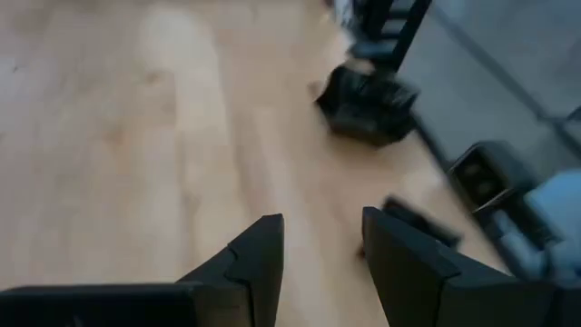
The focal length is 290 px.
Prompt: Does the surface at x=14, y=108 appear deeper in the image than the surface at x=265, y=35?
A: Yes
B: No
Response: B

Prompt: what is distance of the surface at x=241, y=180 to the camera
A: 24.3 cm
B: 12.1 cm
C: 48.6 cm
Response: A

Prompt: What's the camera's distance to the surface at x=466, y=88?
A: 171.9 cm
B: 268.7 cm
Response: A

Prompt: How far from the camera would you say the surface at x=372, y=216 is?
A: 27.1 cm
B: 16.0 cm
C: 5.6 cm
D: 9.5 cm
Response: D

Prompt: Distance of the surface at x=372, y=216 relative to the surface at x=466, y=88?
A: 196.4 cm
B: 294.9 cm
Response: A

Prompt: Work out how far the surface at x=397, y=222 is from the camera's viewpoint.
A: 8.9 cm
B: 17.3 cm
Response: A

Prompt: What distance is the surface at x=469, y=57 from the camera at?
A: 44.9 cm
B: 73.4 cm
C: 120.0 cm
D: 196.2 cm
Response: D

